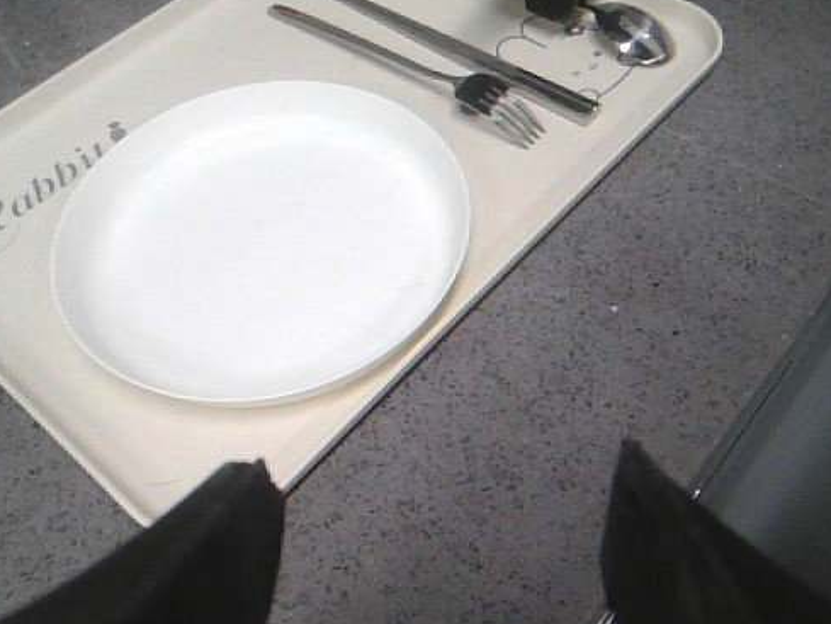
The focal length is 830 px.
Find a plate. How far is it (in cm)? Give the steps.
Pixel: (259, 245)
Opposite edges: (53, 243), (466, 243)
Size in pixels = 466 − 53 = 413 px
True size ≈ 18.2 cm
Depth = focal length × true size ÷ size in pixels = 830 × 18.2 ÷ 413 = 36.6 cm
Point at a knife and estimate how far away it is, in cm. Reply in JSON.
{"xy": [580, 109], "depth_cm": 42.0}
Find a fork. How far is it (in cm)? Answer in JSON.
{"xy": [481, 92], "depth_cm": 41.8}
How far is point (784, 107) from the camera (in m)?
0.415
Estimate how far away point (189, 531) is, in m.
0.093
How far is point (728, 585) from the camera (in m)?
0.085
